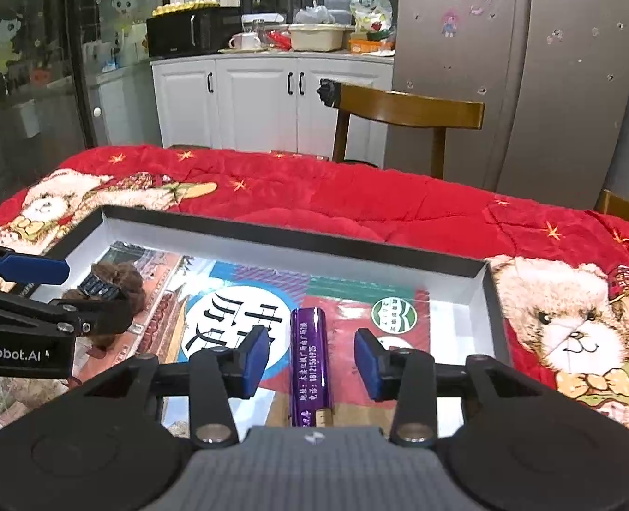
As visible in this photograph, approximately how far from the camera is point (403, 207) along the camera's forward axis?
13.32 inches

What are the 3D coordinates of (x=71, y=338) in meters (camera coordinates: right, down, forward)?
(-0.097, 0.033, 0.109)

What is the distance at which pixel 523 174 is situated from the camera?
1081mm

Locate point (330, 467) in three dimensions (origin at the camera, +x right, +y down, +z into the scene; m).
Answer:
(0.003, 0.035, 0.049)

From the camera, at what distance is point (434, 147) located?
2.975 ft

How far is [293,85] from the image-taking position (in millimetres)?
1487

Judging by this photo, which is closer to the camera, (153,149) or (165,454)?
(165,454)

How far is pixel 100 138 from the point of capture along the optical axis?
1.54 m

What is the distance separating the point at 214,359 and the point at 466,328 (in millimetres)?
173

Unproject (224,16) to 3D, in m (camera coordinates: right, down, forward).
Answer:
(-0.486, -1.287, 1.487)

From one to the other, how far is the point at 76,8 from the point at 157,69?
64.8cm

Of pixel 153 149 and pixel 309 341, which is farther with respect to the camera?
pixel 153 149

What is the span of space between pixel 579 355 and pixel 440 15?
3.618ft

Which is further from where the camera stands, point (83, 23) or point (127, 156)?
point (83, 23)

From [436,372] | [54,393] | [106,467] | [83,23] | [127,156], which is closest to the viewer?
[106,467]

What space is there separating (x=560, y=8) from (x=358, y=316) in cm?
124.4

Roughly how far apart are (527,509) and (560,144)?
4.387 feet

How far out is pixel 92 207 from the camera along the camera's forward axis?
1.139 ft

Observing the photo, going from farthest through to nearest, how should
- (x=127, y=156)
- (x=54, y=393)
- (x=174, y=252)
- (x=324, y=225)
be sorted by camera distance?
(x=127, y=156), (x=324, y=225), (x=174, y=252), (x=54, y=393)

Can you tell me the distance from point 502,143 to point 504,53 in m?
0.33

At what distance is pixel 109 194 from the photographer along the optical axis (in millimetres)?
364

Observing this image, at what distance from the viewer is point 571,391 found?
165 mm

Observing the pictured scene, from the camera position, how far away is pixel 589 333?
0.20 metres
